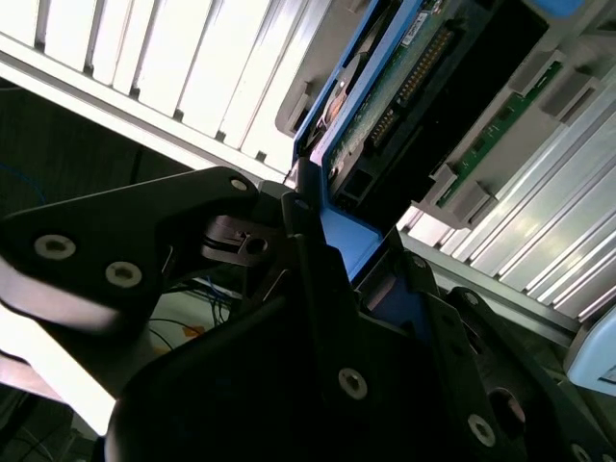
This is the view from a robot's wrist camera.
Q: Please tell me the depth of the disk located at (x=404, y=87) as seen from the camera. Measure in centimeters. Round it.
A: 11 centimeters
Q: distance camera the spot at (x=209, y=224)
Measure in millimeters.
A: 102 millimeters
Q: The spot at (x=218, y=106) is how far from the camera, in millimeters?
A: 325 millimeters
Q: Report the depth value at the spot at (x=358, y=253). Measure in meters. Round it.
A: 0.13 meters
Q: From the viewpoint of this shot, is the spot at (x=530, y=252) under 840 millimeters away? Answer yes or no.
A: yes
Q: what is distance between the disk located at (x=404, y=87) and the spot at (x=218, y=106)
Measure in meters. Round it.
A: 0.25 meters
